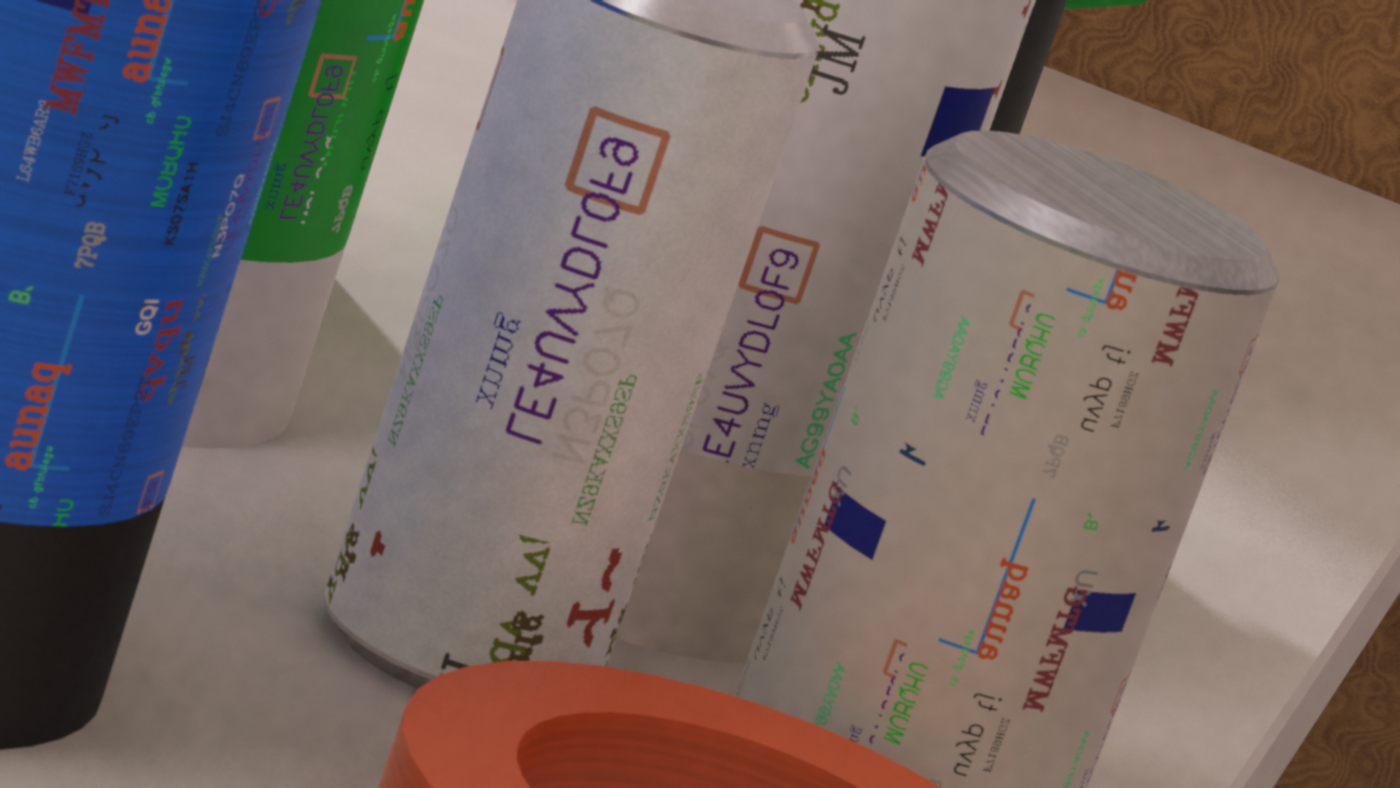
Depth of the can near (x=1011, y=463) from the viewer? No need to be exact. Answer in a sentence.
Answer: The can near (x=1011, y=463) sits about 32 in away.
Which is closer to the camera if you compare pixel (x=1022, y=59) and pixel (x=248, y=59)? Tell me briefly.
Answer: Pixel (x=248, y=59), it seems.
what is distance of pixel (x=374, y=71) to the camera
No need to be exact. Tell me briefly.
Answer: About 37 in.
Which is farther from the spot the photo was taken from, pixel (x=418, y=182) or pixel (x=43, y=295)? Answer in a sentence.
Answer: I'd go with pixel (x=418, y=182).
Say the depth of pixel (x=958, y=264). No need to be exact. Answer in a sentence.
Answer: Pixel (x=958, y=264) sits about 32 in away.
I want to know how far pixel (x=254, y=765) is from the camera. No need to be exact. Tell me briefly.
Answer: Maybe 31 in.
